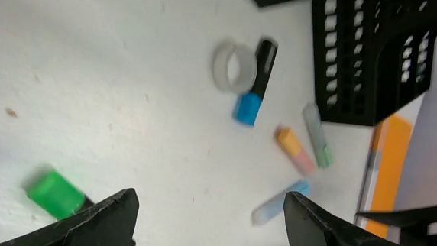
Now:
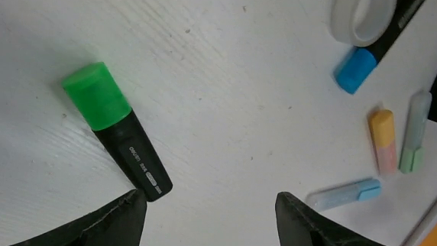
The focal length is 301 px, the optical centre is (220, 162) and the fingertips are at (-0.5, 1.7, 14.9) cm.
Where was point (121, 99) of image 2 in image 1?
[75, 191]
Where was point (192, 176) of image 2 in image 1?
[150, 228]
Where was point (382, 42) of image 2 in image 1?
[258, 85]
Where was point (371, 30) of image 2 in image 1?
[246, 81]
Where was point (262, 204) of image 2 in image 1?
[215, 234]
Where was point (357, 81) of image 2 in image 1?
[252, 116]
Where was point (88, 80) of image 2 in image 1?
[46, 187]
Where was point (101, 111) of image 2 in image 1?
[60, 205]
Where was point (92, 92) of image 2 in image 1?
[50, 194]
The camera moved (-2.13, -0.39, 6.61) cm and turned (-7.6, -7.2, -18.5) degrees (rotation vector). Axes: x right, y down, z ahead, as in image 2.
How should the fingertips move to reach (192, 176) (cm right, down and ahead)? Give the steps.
In image 1: (150, 228)
Lens distortion: small, but the shift is too small to rely on once the turn is undone
Depth: about 24.7 cm
Right of the camera = (x - centre x) * depth / focal length = (192 - 220) * 24.7 / 301 = -2.3 cm
Down from the camera = (y - centre y) * depth / focal length = (176 - 162) * 24.7 / 301 = 1.1 cm
Offset = (right, down, depth) - fingertips = (-2.3, 1.1, 24.7) - (-0.5, 1.7, 14.9) = (-1.8, -0.6, 9.8) cm
Is that point where the fingertips would close? no
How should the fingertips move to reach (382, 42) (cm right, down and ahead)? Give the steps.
In image 1: (258, 85)
Lens distortion: small
With the camera's turn undone = (258, 85) rotated by (7.6, 7.2, 18.5) degrees = (330, 62)
Disparity in x = 330 - 382 = -52 px
Pixels from centre = 330 - 220 = 110 px
Depth = (focal length * move right - pixels from centre * move ahead) / disparity = (301 * (-2.13) - 110 * 6.61) / (-52) = (-641.13 - 727.1) / (-52) = -1368.23 / (-52) = 26.3 cm
Right of the camera: about 14.4 cm
Down from the camera: about -10.6 cm
Offset = (right, down, depth) - fingertips = (14.4, -10.6, 26.3) - (-0.5, 1.7, 14.9) = (14.9, -12.3, 11.4) cm
Is that point where the fingertips would close? no
